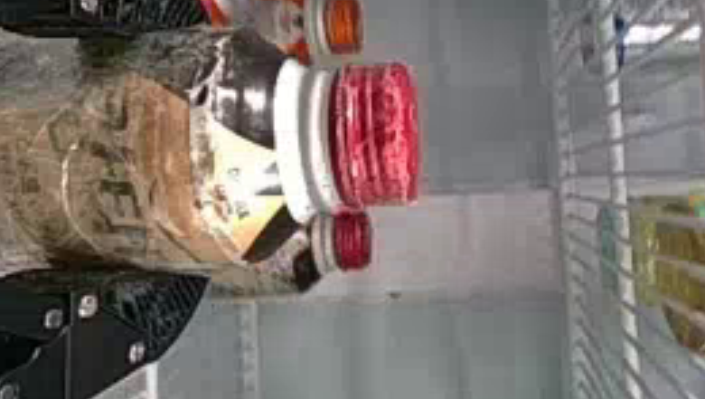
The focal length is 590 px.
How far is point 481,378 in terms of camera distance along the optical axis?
51.7cm

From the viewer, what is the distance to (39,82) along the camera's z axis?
0.475 feet

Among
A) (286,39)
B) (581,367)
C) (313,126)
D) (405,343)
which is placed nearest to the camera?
(313,126)

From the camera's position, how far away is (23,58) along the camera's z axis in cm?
15.1

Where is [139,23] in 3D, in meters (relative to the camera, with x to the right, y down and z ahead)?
(-0.053, -0.044, 0.149)

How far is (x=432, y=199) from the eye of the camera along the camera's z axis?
507mm

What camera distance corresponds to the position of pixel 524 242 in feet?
1.611

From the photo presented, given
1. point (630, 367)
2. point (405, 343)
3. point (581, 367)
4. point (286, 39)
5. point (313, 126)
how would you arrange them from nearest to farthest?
point (313, 126), point (630, 367), point (286, 39), point (581, 367), point (405, 343)

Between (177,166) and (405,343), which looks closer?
(177,166)

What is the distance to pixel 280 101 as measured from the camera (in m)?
0.130

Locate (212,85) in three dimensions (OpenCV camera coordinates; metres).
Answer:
(-0.030, -0.025, 0.130)

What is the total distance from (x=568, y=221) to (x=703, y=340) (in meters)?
0.267

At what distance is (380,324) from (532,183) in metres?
0.183

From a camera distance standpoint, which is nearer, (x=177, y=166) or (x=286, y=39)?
(x=177, y=166)

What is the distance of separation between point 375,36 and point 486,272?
9.06 inches

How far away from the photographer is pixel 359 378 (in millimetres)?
540

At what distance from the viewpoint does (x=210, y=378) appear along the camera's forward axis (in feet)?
1.603

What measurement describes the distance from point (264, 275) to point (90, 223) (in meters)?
0.225

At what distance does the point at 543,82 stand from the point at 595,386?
0.810ft

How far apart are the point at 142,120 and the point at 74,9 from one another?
27 mm

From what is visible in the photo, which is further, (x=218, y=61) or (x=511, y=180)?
(x=511, y=180)

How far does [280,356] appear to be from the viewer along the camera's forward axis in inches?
21.72

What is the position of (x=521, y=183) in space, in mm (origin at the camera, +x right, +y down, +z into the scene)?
(148, -14, 502)
